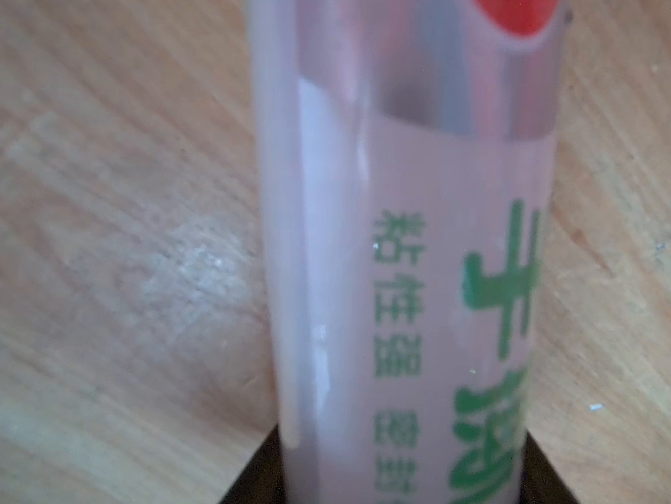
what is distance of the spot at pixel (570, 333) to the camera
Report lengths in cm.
about 9.8 cm
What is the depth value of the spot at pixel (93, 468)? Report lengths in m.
about 0.106 m
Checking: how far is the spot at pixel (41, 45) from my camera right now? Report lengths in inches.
about 3.1 in
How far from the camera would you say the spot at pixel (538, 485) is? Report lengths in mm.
about 63 mm
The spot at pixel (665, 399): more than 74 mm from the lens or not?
yep
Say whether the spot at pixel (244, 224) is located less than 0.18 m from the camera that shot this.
yep
